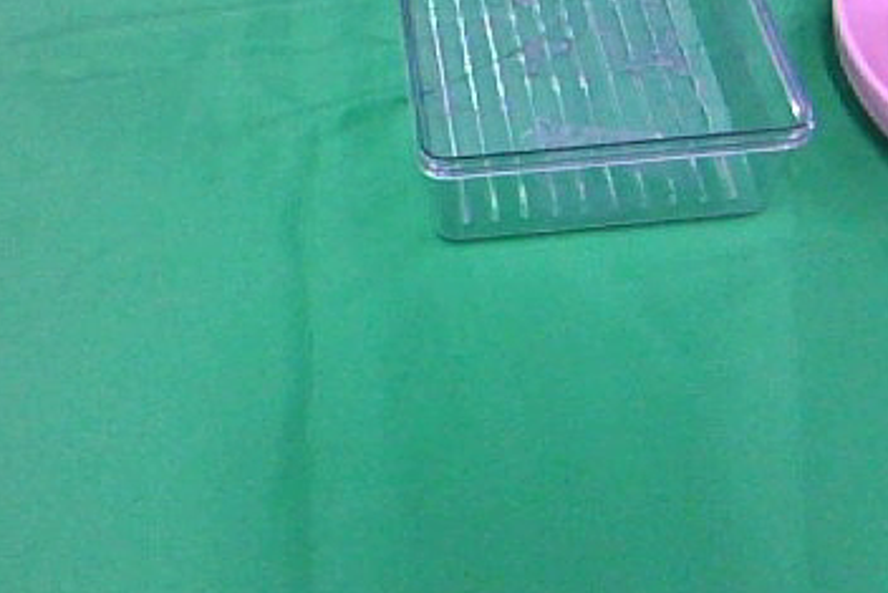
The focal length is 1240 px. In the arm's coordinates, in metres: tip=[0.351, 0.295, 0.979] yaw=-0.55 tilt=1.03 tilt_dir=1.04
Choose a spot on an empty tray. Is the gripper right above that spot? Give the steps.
Empty tray: pixel (589, 11)
Where the gripper would land: below the image
Offset right in the image: about 0.070 m
Offset up in the image: about 0.330 m
Image right, in the arm's axes = (cos(yaw), sin(yaw)) = (cos(-0.55), sin(-0.55)) = (0.853, -0.523)
Image up, in the arm's axes = (-sin(yaw), cos(yaw)) = (0.523, 0.853)
Move = offset right * image right + offset up * image up = 0.070 * (0.853, -0.523) + 0.330 * (0.523, 0.853) = (0.232, 0.245) m
Target = tip + move = (0.351, 0.295) + (0.232, 0.245) = (0.583, 0.540) m
Distance to move = sqrt(0.232^2 + 0.245^2) = 0.337 m
Lined up (within 0.02 m)? 0.337 >= 0.02, so no
